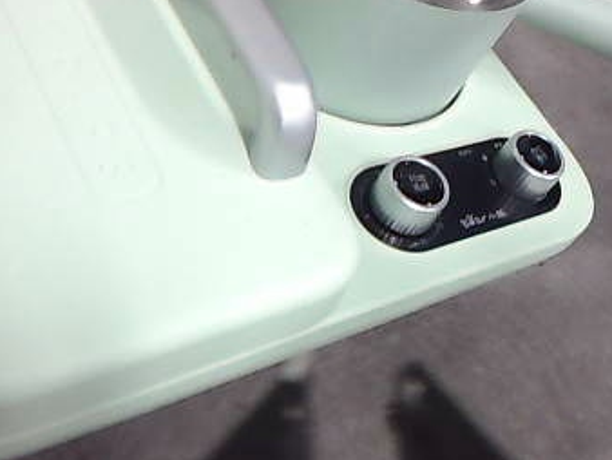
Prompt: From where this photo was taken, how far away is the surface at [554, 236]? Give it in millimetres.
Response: Approximately 415 mm

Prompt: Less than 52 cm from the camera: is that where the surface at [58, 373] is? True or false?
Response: True

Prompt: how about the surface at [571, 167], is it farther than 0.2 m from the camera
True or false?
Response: True

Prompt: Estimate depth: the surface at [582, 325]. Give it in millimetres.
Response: Approximately 463 mm

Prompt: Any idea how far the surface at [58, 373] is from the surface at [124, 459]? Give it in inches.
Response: Approximately 3.5 in

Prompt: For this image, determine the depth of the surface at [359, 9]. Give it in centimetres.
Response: Approximately 35.4 cm

